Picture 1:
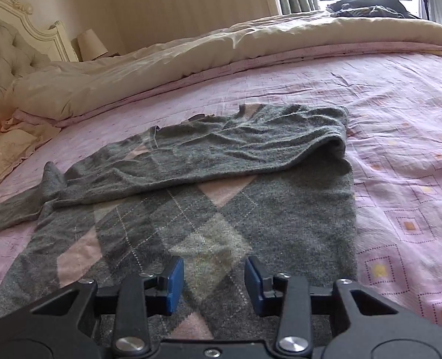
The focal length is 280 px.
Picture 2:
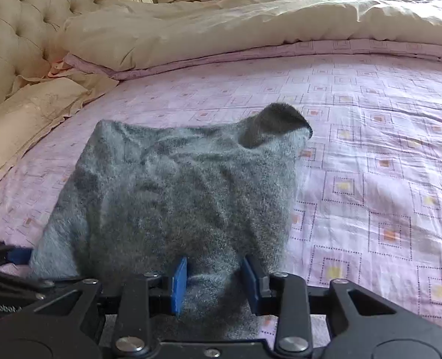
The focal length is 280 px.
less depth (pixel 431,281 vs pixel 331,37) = Pixel 431,281.
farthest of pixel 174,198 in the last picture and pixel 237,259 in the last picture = Pixel 174,198 in the last picture.
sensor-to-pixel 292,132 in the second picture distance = 220 millimetres.
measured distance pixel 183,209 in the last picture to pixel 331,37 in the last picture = 567 millimetres.
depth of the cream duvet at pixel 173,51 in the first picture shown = 849 millimetres.
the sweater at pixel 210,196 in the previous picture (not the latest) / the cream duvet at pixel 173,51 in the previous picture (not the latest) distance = 728 millimetres.
